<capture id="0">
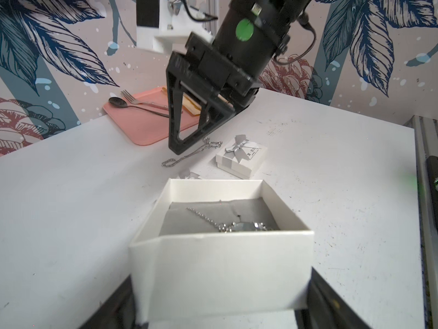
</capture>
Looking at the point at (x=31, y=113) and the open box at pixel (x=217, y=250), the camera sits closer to the open box at pixel (x=217, y=250).
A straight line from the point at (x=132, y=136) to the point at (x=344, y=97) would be sixty-six centimetres long.
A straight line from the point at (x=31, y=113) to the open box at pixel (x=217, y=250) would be fifty-nine centimetres long.
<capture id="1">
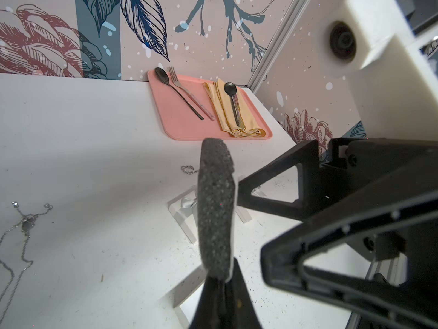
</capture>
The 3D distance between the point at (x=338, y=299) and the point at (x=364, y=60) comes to eleven centimetres.
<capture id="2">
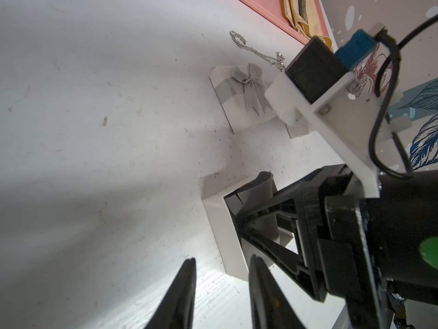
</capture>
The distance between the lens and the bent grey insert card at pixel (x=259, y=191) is sixteen centimetres.
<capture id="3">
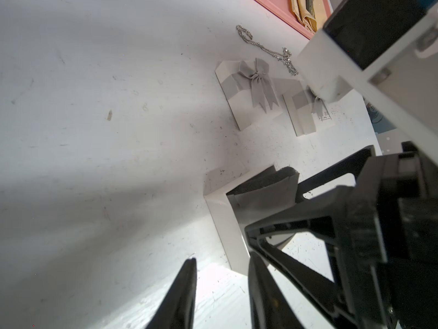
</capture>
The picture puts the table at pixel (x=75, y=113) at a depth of thirteen centimetres.
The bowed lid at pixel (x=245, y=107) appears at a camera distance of twenty-one centimetres.
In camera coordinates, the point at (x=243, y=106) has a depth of twenty-one centimetres.
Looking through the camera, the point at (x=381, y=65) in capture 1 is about nine centimetres away.
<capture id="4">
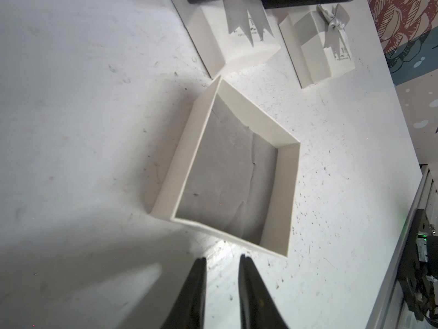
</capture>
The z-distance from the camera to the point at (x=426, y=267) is twenty-nine centimetres.
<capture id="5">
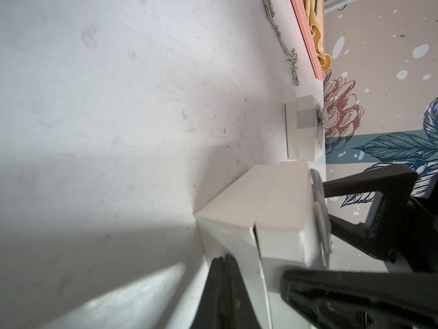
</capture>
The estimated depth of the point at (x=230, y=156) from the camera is thirteen centimetres.
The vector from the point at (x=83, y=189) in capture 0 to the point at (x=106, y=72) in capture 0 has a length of thirty-six centimetres.
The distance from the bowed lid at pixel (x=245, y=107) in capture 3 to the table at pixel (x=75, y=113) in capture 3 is fifteen centimetres.
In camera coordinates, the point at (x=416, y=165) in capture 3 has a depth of nine centimetres.
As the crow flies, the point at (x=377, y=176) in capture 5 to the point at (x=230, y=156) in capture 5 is ten centimetres.
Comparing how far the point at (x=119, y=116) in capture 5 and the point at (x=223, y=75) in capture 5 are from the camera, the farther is the point at (x=223, y=75) in capture 5.
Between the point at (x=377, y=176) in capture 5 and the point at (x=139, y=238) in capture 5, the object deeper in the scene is the point at (x=377, y=176) in capture 5.
